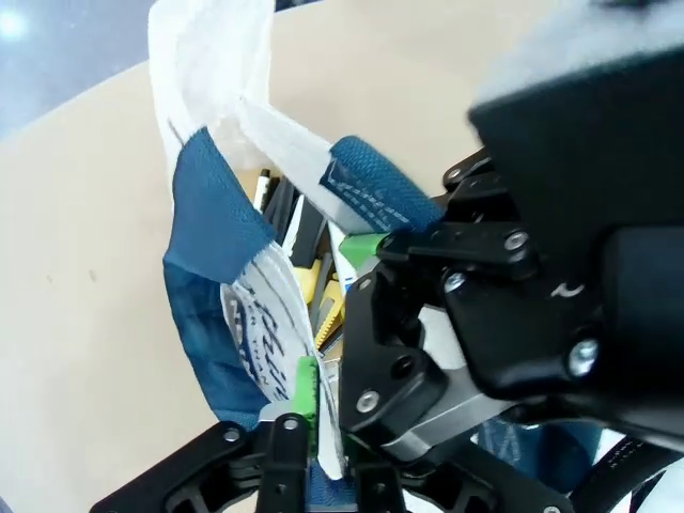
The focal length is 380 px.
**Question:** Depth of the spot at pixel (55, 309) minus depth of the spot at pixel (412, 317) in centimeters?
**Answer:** 24.1 cm

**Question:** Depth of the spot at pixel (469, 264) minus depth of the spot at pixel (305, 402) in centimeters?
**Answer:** -3.1 cm

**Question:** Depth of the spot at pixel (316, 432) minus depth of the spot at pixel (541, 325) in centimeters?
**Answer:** 4.5 cm

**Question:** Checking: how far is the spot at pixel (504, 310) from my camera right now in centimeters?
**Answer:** 6.8 cm

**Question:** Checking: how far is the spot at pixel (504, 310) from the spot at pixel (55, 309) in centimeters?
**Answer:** 45.5 cm

